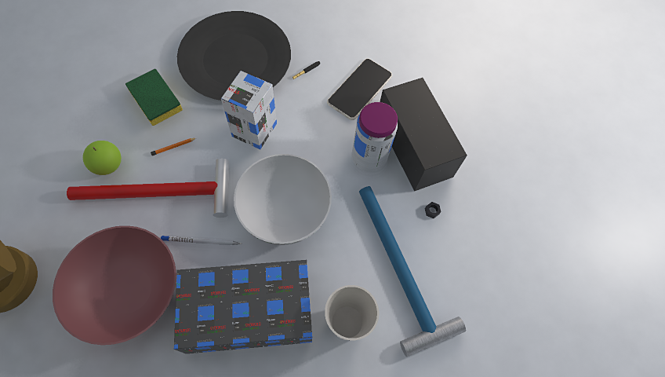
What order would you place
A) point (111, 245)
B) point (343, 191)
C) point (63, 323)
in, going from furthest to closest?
point (343, 191) > point (111, 245) > point (63, 323)

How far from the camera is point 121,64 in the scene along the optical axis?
1.02 m

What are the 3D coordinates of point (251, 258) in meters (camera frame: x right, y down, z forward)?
(-0.146, 0.125, 0.857)

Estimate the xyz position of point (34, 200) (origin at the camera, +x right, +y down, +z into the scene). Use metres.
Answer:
(-0.551, 0.023, 0.884)

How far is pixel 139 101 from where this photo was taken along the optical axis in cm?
95.0

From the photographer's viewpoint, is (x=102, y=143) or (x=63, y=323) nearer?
(x=63, y=323)

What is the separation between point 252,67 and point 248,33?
0.09m

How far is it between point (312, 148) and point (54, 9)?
0.68m

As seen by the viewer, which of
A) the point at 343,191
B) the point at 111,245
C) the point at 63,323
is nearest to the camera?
the point at 63,323

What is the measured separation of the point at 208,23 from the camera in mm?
1051

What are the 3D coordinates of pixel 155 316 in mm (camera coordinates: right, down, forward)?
(-289, 208, 779)

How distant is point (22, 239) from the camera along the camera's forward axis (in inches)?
33.57

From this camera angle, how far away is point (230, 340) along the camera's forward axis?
72.4 cm

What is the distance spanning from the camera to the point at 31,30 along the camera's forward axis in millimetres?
1043

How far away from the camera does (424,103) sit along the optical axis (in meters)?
0.90

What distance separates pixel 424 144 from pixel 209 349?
50.1 cm

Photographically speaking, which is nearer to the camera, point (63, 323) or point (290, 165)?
point (63, 323)

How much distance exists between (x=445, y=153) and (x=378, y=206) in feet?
0.50

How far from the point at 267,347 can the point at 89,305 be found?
0.30m

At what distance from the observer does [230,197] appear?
0.90 metres

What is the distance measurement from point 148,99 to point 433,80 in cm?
59.4

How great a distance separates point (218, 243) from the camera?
0.86 meters
